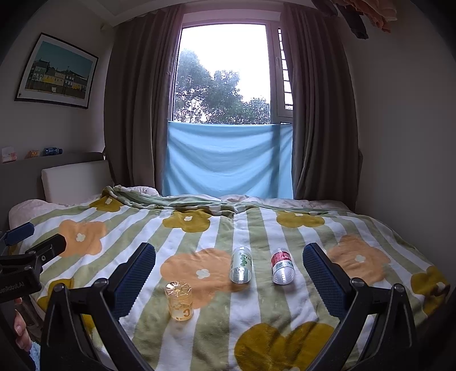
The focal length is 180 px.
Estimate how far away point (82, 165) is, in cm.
90.5
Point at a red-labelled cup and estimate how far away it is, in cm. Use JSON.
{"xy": [282, 266], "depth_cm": 42.6}
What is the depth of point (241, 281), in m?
0.442
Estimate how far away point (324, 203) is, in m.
1.131
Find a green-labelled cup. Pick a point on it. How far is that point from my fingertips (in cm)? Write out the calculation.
Where the fingertips would meet: pixel (229, 243), depth ≈ 12.9 cm
Green-labelled cup: pixel (241, 265), depth ≈ 44.0 cm
Ahead = object depth - fingertip depth = 44.0 - 12.9 = 31.1 cm
Right of the fingertips ≈ 3.3 cm
Down from the fingertips ≈ 15.3 cm
Straight-line distance = √(ahead² + right² + down²) = √(31.1² + 3.3² + 15.3²) = 34.8 cm
